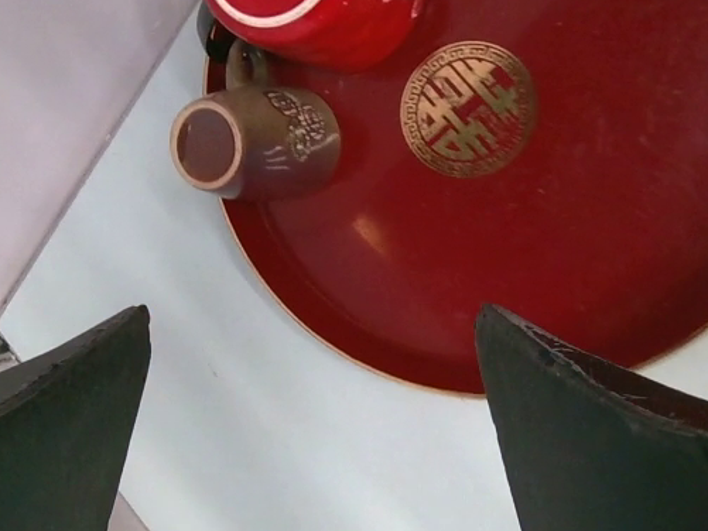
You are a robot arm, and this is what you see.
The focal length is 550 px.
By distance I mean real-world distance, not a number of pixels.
distance point (608, 461) to point (532, 359) ... 29 millimeters
closer to camera (point (481, 211) vs point (98, 328)) ... point (98, 328)
depth reading for point (608, 461) ... 84 millimeters
distance from camera to point (499, 156) ... 293 millimeters
front-most of point (476, 112), point (532, 359) ... point (532, 359)
